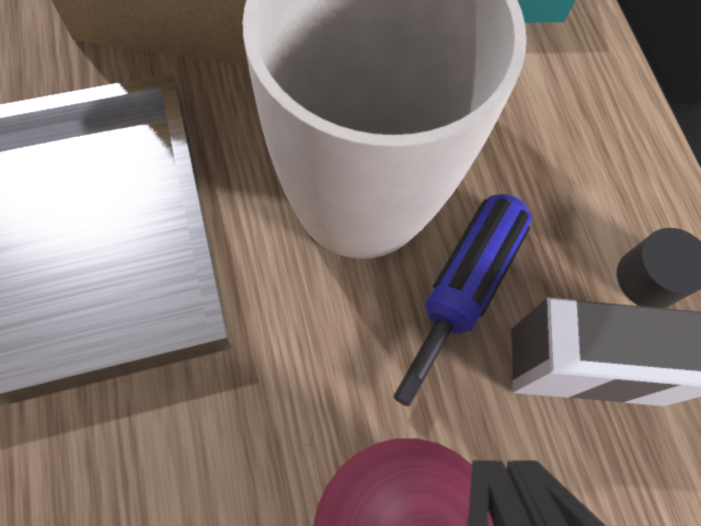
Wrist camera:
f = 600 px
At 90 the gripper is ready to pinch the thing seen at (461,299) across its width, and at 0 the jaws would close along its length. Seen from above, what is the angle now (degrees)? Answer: about 59°
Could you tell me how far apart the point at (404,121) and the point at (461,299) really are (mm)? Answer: about 74 mm
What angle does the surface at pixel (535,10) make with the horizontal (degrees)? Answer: about 90°
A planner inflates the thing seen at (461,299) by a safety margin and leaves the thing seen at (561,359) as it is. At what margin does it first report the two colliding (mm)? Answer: about 12 mm
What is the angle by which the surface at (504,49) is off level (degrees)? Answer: about 90°
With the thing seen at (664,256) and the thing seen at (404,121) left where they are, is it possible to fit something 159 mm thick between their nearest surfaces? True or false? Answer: false
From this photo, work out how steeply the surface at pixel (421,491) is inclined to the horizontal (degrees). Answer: about 25°
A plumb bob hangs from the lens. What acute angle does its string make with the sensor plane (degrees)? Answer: about 69°
